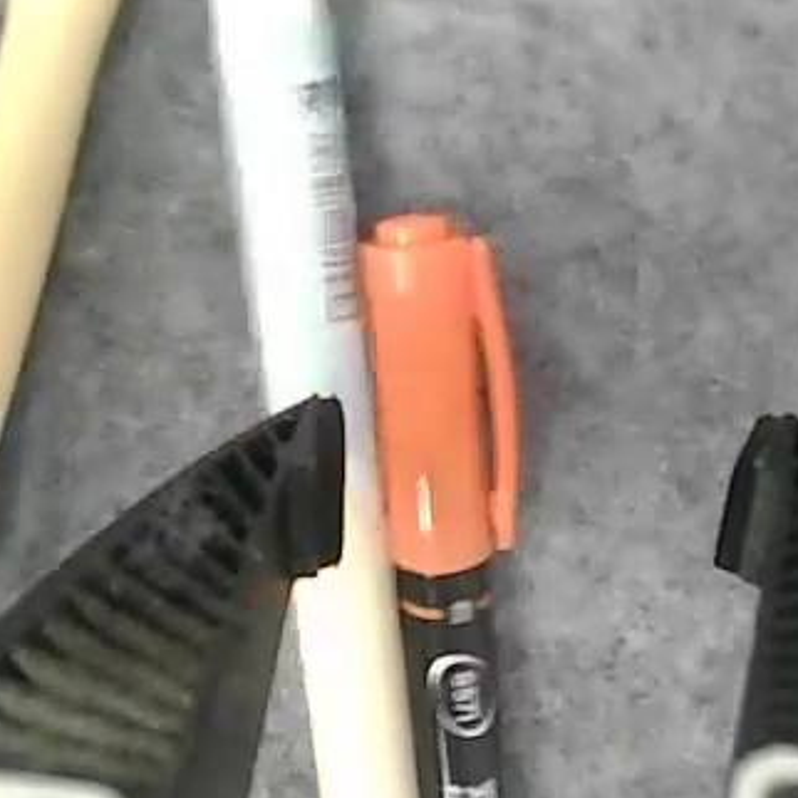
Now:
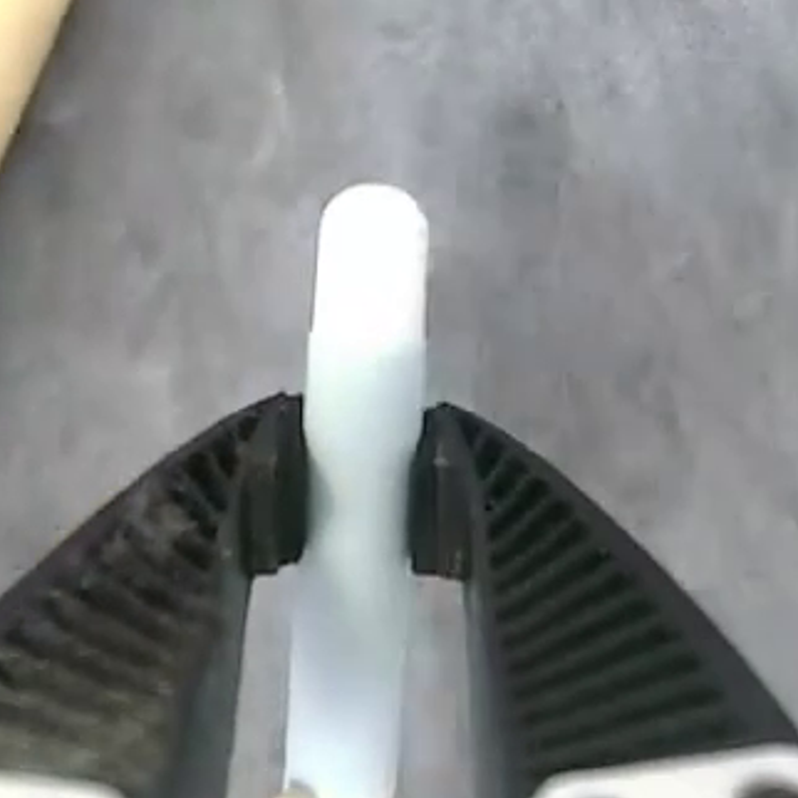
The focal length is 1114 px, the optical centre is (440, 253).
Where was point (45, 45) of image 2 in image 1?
[61, 186]
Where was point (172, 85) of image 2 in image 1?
[199, 205]
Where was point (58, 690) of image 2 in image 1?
on the gripper
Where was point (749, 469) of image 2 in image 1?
out of view
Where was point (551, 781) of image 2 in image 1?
on the gripper
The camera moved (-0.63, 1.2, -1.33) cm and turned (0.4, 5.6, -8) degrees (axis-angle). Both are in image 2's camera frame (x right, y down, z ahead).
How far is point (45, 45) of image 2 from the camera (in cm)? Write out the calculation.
In image 1: (61, 186)
Lens distortion: small
Without the rotation = (61, 186) rotated by (-0.4, -5.6, 8) degrees = (-51, 129)
Parallax in x = -51 - 45 = -96 px
Pixels from centre = -51 - 440 = -491 px
Depth = (focal length * move right - pixels from centre * move ahead) / parallax = (1114 * (-0.63) - (-491) * (-1.33)) / (-96) = (-701.82 - 653.03) / (-96) = -1354.85 / (-96) = 14.1 cm
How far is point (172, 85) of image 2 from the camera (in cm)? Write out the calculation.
In image 1: (199, 205)
Lens distortion: small
Without the rotation = (199, 205) rotated by (-0.4, -5.6, 8) degrees = (91, 170)
Parallax in y = 170 - 85 = 85 px
Pixels from centre = 170 - 253 = -83 px
Depth = (focal length * move down - pixels from centre * move ahead) / parallax = (1114 * 1.2 - (-83) * (-1.33)) / 85 = (1336.8 - 110.39) / 85 = 1226.41 / 85 = 14.4 cm
